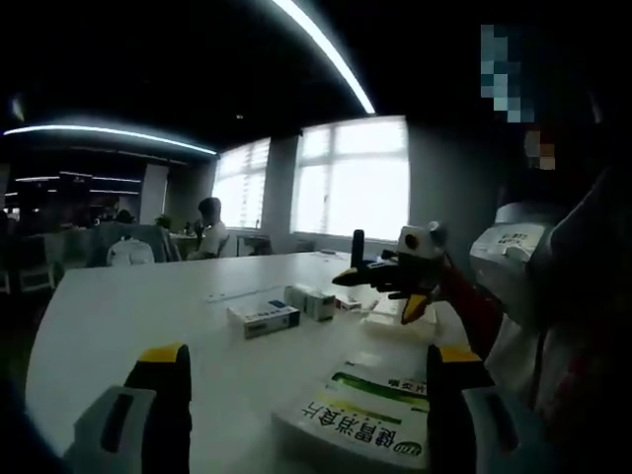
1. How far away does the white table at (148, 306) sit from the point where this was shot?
0.36 metres.
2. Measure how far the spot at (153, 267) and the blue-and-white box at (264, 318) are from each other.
0.72 metres.
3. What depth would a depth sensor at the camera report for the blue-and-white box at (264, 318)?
0.35 metres.
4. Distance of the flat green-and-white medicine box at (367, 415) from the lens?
0.11 metres.
